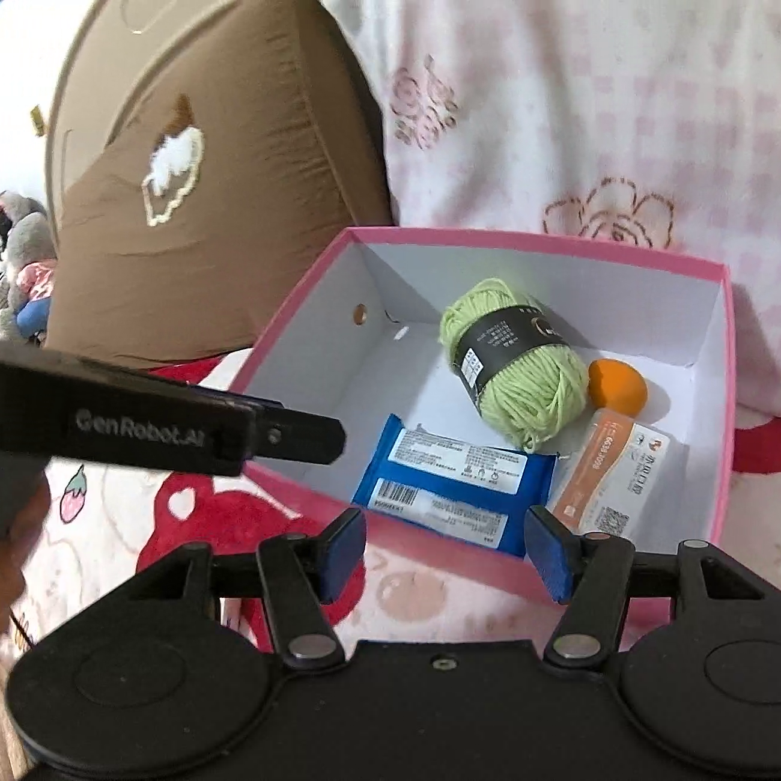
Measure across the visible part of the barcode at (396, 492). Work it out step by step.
Actual size ≈ 2.5 cm
Edges: (380, 487), (415, 498)
Size in pixels = √((415 − 380)² + (498 − 487)²) = 37 px
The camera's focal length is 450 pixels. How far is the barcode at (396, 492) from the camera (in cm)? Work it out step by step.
Distance from the camera = focal length × actual size ÷ size in pixels = 450 × 2.5 ÷ 37 = 30.4 cm
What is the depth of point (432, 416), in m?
0.350
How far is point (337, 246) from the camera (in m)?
0.326
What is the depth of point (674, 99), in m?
0.195
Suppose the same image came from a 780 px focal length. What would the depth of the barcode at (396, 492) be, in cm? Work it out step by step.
Distance from the camera = focal length × actual size ÷ size in pixels = 780 × 2.5 ÷ 37 = 52.7 cm
